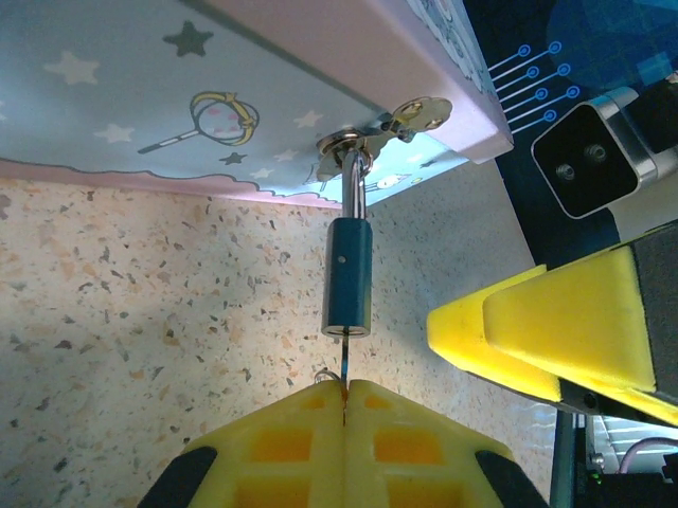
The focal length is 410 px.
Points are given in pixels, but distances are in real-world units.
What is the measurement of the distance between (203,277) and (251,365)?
0.03m

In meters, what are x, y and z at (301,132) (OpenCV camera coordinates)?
(-0.009, -0.028, 0.095)

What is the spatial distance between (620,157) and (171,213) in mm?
165

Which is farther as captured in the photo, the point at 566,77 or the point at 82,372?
the point at 566,77

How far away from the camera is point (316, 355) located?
141 millimetres

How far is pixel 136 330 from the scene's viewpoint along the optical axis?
0.305 feet

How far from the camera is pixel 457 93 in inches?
3.72

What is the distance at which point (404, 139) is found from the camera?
0.11m

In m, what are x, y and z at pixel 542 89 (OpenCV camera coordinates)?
(0.315, -0.253, 0.631)

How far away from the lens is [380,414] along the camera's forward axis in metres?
0.07

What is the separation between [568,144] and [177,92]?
0.17 metres

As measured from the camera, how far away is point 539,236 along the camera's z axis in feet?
2.17

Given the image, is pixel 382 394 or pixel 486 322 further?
pixel 486 322

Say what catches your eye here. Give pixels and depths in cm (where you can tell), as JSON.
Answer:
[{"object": "pale printed tin", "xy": [159, 95], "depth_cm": 7.0}, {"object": "padlock", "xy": [348, 275], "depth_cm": 8.8}, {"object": "key", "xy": [345, 360]}]

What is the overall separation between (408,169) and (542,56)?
622mm

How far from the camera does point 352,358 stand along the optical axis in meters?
0.16

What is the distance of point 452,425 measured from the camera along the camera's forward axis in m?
0.07

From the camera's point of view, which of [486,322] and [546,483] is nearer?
[486,322]
